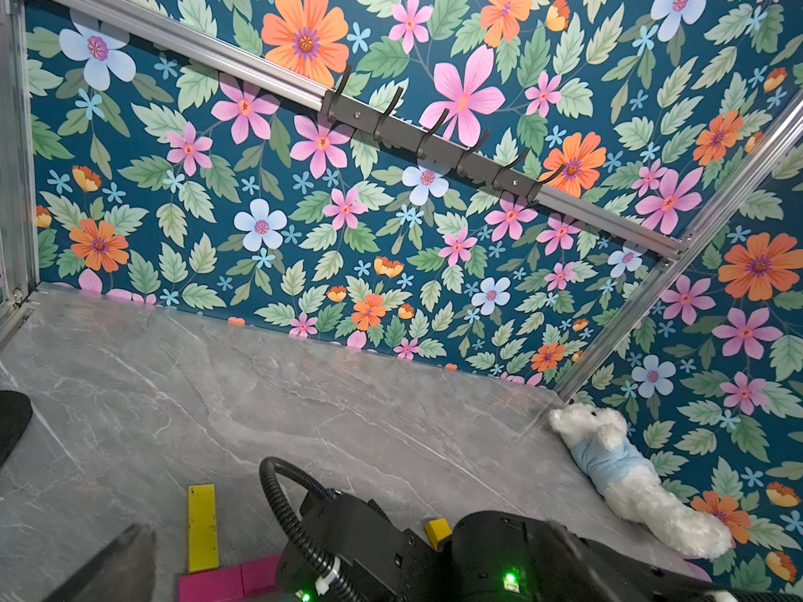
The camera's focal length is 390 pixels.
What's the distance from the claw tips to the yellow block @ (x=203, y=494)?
The yellow block @ (x=203, y=494) sits 41.3 cm from the gripper's fingertips.
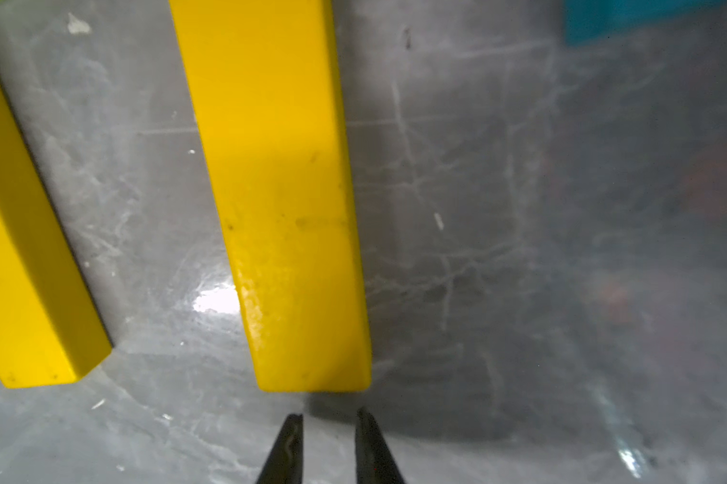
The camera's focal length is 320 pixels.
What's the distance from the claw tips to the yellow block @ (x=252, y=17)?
The yellow block @ (x=252, y=17) sits 9.8 cm from the gripper's fingertips.
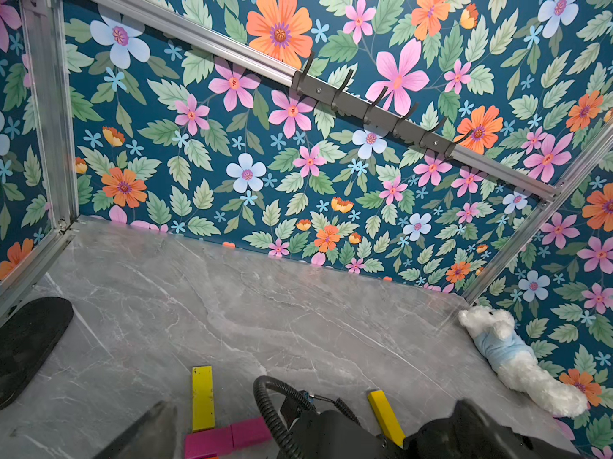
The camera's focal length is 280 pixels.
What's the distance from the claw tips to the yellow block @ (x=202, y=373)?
The yellow block @ (x=202, y=373) sits 40.9 cm from the gripper's fingertips.
